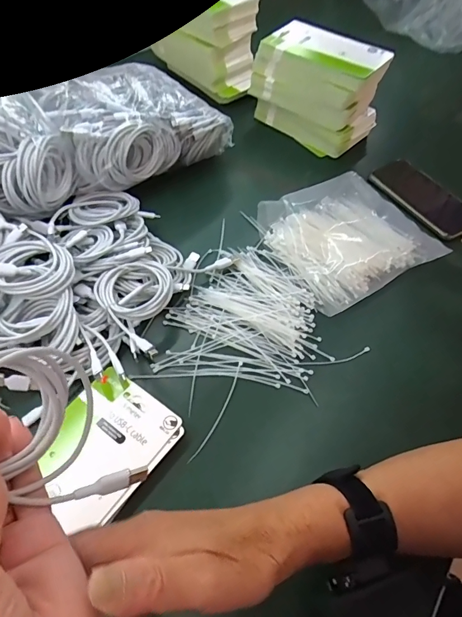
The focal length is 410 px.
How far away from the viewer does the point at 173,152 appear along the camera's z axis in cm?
55.6

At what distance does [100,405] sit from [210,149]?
391 millimetres

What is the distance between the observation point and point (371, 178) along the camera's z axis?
2.018 feet

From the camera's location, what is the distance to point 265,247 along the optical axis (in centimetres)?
53.3

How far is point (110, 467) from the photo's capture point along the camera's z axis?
0.36 m

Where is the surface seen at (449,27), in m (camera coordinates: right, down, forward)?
(0.429, -0.549, 0.803)

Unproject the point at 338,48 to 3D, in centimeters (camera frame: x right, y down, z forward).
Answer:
(15.0, -36.4, 57.6)

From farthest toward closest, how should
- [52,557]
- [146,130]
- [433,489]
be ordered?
1. [146,130]
2. [433,489]
3. [52,557]

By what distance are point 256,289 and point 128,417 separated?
20.7 centimetres

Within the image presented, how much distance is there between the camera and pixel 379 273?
19.56 inches

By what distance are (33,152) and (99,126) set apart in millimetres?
83

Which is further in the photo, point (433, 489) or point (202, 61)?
point (202, 61)

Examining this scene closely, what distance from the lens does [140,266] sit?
1.512ft

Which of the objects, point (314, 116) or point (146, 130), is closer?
point (146, 130)

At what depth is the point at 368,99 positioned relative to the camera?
0.61 m

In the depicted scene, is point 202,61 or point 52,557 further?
point 202,61

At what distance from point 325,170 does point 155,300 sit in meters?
0.38

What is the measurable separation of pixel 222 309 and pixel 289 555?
0.894 feet

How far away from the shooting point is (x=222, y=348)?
453mm

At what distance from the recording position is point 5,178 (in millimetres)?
436

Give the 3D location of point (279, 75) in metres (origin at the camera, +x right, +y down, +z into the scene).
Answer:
(0.072, -0.340, 0.601)

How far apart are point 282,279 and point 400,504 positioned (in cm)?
27.6

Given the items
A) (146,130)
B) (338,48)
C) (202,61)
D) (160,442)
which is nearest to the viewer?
(160,442)
